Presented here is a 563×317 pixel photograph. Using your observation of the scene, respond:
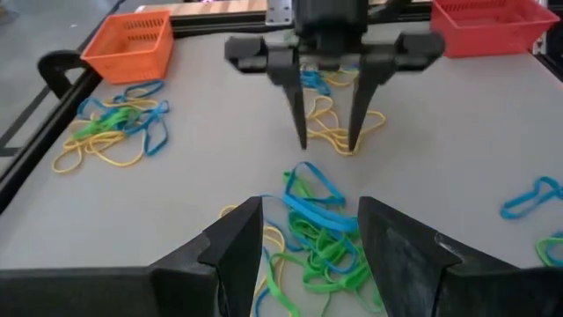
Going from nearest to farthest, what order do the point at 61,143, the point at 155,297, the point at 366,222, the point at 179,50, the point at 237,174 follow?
the point at 155,297
the point at 366,222
the point at 237,174
the point at 61,143
the point at 179,50

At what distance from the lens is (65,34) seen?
2.47 metres

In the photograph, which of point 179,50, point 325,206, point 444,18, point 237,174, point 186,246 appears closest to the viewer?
point 186,246

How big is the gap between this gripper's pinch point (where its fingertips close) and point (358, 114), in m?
0.16

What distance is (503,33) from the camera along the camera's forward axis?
426mm

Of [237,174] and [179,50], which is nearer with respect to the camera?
[237,174]

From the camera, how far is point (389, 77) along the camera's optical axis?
0.837ft

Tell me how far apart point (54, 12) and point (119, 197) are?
139.69 inches

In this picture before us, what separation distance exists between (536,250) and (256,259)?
297mm

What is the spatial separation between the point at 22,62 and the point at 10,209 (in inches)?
104.47

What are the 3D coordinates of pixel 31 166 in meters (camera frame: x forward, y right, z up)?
(0.351, -0.315, -0.007)

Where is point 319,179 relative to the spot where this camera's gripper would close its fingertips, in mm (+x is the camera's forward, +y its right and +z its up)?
(213, 30, -1)

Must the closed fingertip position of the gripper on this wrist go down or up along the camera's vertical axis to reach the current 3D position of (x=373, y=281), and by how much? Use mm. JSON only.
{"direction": "down", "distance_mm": 85}

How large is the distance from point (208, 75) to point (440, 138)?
35.8 centimetres

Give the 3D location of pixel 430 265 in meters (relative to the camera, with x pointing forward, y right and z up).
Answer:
(0.061, 0.032, -0.023)

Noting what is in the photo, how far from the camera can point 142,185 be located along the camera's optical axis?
0.33m

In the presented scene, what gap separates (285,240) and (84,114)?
0.36 meters

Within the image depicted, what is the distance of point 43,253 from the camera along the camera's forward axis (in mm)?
281

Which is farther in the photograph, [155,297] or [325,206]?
[325,206]

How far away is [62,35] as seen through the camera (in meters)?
2.46

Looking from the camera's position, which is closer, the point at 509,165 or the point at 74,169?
the point at 509,165

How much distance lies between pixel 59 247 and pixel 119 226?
5.8 cm

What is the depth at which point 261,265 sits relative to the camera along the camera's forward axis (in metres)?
0.26

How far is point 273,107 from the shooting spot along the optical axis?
0.41 meters

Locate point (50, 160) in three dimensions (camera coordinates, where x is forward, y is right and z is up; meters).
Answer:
(0.360, -0.298, 0.001)

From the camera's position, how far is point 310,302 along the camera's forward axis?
0.24 m

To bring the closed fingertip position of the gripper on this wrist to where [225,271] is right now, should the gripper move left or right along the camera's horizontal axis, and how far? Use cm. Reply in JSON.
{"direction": "left", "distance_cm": 2.3}
